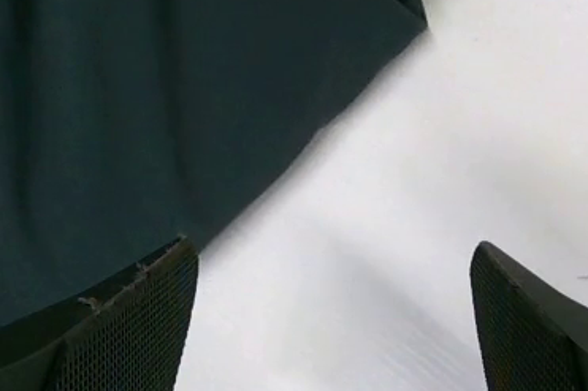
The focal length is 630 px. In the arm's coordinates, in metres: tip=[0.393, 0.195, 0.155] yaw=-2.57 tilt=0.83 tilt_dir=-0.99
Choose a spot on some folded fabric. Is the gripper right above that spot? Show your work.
Folded fabric: at (106, 38)
Where the gripper would land: (340, 205)
Error right in the picture ≈ -0.096 m
Error up in the picture ≈ 0.071 m
Picture right, in the arm's axes = (cos(yaw), sin(yaw)) = (cos(-2.57), sin(-2.57)) = (-0.841, -0.541)
Picture up, in the arm's axes = (-sin(yaw), cos(yaw)) = (0.541, -0.841)
Move = error right · picture right + error up · picture up = -0.096 · (-0.841, -0.541) + 0.071 · (0.541, -0.841) = (0.119, -0.008) m
Goal = tip + move = (0.393, 0.195) + (0.119, -0.008) = (0.512, 0.187) m
Length of the move = √(0.119² + (-0.008)²) = 0.119 m
Lined up (within 0.02 m)? 0.119 ≥ 0.02, so no
